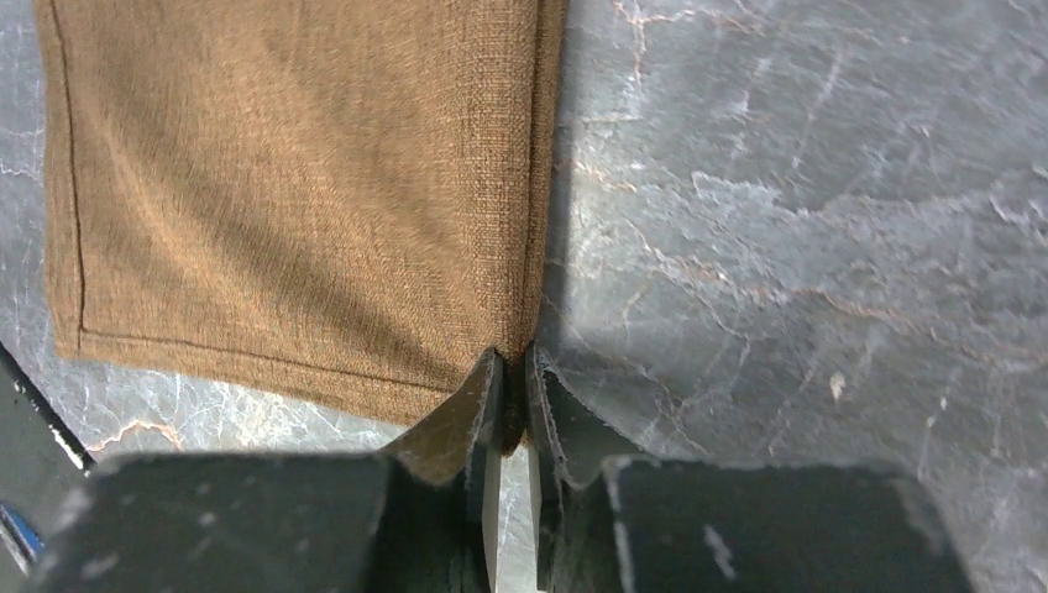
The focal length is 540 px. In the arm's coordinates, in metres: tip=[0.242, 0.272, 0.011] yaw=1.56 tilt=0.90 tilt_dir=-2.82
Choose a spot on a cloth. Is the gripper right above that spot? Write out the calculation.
Cloth: at (299, 145)
Going straight down, the gripper lands at: (524, 355)
Gap right in the picture ≈ -0.082 m
Gap up in the picture ≈ 0.067 m
Picture right, in the arm's axes = (cos(yaw), sin(yaw)) = (cos(1.56), sin(1.56)) = (0.011, 1.000)
Picture up, in the arm's axes = (-sin(yaw), cos(yaw)) = (-1.000, 0.011)
Move = gap right × picture right + gap up × picture up = -0.082 × (0.011, 1.000) + 0.067 × (-1.000, 0.011) = (-0.068, -0.081) m
New position = tip + move = (0.242, 0.272) + (-0.068, -0.081) = (0.174, 0.191) m
Length of the move = √((-0.068)² + (-0.081)²) = 0.106 m
Lined up (within 0.02 m)? 0.106 ≥ 0.02, so no
